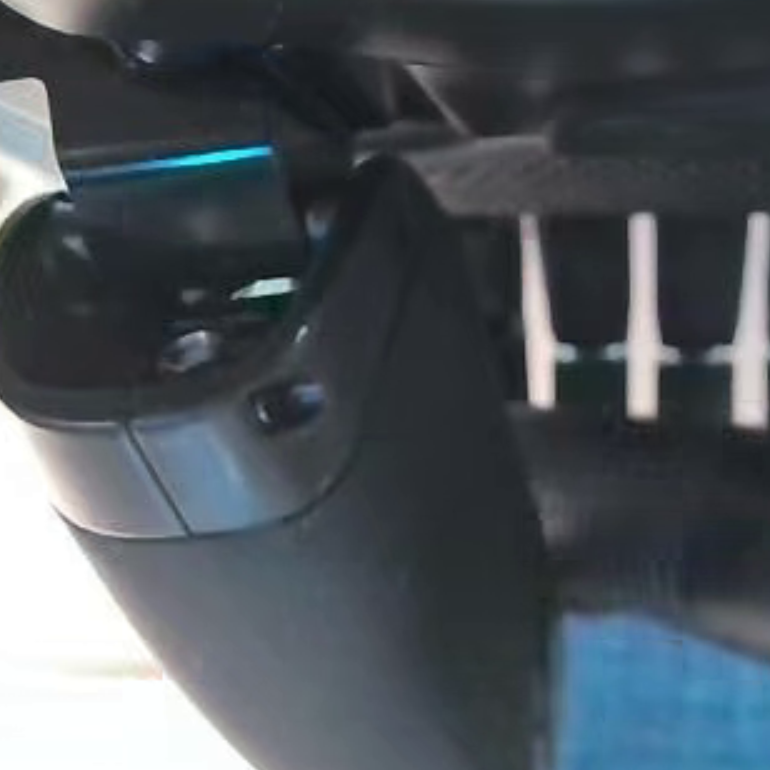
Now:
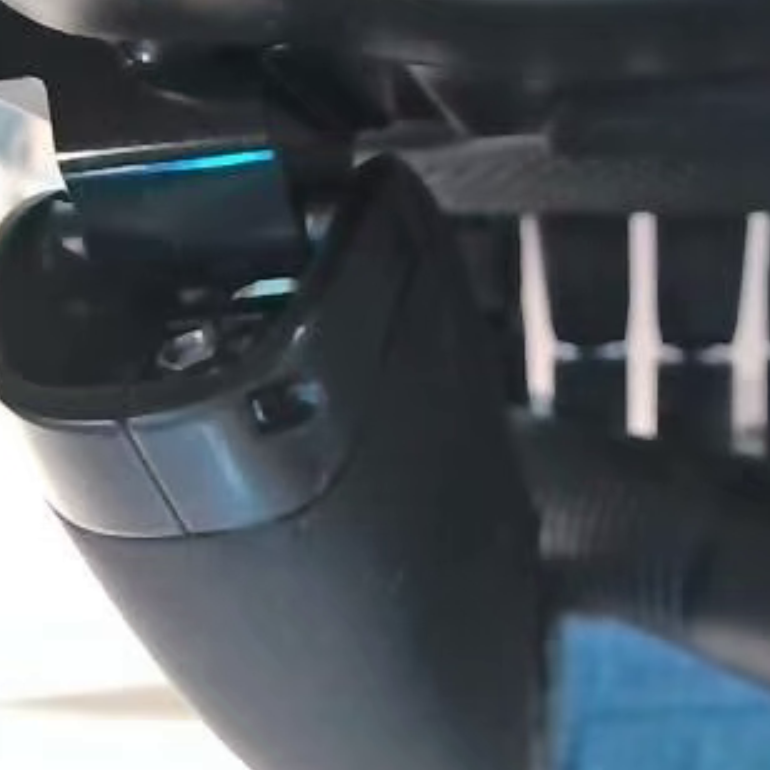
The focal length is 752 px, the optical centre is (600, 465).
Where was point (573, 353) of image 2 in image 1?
moved
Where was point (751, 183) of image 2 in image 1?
on the gripper
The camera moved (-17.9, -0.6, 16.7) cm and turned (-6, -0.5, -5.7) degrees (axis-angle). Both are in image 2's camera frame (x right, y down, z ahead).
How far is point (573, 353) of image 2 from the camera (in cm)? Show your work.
In image 1: it moved, so can't triangulate
Estimated depth ~ 12.3 cm
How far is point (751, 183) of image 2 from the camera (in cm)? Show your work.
In image 1: it moves with the camera, so can't triangulate
Estimated depth ~ 8.2 cm
